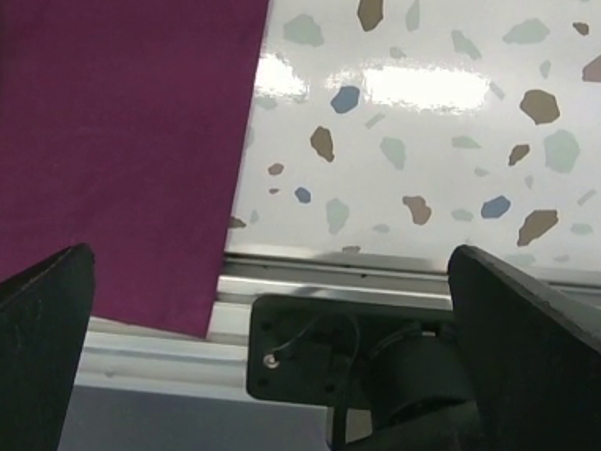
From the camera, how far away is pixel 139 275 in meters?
0.355

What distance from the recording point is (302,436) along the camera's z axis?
0.408 meters

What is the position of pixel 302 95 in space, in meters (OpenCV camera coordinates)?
(0.000, -0.065, 0.309)

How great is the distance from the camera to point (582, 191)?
0.330 metres

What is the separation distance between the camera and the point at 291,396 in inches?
15.09

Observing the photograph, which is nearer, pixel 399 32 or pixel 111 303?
pixel 399 32

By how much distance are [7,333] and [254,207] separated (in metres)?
0.240

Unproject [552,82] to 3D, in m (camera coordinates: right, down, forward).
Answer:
(0.124, -0.070, 0.304)

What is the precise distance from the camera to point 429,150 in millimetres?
321

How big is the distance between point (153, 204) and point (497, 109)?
0.186 meters

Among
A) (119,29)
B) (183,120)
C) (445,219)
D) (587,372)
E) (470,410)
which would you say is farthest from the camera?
(445,219)

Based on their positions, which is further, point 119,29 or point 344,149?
point 344,149

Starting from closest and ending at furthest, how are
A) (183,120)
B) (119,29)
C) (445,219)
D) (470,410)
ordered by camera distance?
(470,410)
(119,29)
(183,120)
(445,219)

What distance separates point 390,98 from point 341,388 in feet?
0.578

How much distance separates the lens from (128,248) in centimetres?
34.7

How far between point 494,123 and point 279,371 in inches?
7.35

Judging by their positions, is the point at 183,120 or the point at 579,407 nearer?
the point at 579,407

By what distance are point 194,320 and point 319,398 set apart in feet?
0.294

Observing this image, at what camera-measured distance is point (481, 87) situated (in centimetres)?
30.5

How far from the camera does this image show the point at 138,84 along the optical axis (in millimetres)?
306

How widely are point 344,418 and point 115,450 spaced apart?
15.7cm

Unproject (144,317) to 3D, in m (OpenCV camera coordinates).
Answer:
(-0.092, 0.054, 0.367)

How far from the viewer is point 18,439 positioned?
105 millimetres
